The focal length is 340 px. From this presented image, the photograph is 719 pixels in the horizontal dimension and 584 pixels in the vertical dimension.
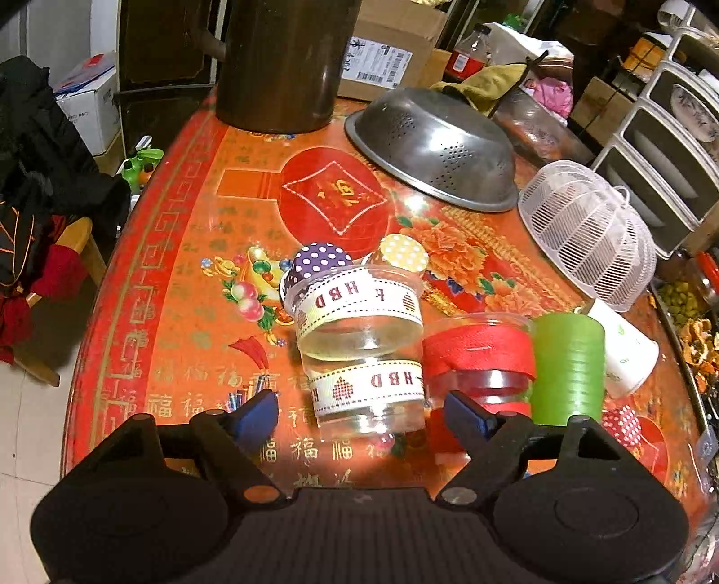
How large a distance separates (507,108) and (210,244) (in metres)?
0.558

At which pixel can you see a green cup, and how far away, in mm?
(569,360), 181 mm

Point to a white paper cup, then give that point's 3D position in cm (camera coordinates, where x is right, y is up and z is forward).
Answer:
(629,355), at (23.2, -3.2, 21.6)

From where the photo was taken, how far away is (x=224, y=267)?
0.729 feet

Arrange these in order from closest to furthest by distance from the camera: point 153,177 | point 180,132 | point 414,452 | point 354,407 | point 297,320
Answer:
point 354,407
point 297,320
point 414,452
point 153,177
point 180,132

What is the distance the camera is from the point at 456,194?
350 millimetres

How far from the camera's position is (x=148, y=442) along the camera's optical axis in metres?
0.072

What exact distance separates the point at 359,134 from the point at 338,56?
0.348 ft

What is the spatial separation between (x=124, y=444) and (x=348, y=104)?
523 mm

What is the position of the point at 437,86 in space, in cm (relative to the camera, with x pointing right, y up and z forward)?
(11.7, 34.5, 40.2)

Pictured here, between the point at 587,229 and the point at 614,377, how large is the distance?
0.571ft

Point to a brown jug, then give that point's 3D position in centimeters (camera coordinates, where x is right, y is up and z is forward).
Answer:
(283, 63), at (-8.2, 27.6, 27.9)

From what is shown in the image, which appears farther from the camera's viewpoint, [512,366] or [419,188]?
[419,188]

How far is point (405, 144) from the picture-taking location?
1.119 ft

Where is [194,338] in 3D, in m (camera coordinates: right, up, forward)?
(-0.102, -0.013, 0.189)

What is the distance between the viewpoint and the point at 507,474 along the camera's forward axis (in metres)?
0.066

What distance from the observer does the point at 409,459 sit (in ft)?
0.611

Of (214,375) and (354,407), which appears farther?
(214,375)

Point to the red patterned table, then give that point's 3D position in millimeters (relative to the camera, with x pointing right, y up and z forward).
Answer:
(189, 279), at (-117, 27, 209)

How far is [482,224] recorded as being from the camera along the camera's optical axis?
348 mm

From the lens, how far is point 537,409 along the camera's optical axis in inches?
7.11
